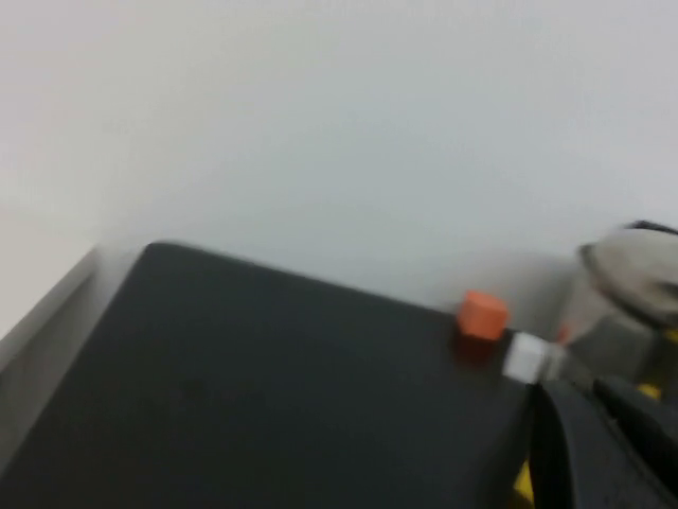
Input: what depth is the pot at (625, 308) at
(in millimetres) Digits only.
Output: 528
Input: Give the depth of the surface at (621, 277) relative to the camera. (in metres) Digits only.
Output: 0.540
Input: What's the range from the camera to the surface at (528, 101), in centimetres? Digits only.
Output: 64.8
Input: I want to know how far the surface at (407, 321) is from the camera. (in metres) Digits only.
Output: 0.680
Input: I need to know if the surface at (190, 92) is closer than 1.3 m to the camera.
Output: yes
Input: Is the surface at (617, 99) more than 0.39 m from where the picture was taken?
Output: yes
